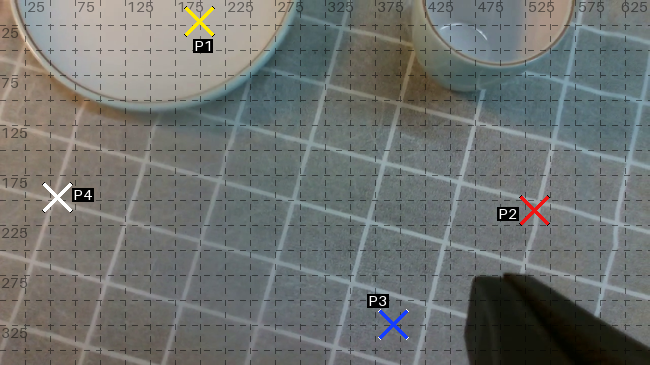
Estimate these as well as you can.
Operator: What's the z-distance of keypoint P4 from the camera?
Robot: 11.3 inches
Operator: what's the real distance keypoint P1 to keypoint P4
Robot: 5.6 inches
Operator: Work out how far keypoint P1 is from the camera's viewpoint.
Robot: 11.5 inches
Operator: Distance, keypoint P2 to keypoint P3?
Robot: 4.4 inches
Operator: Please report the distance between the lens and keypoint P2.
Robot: 11.2 inches
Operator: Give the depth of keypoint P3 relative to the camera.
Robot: 10.9 inches
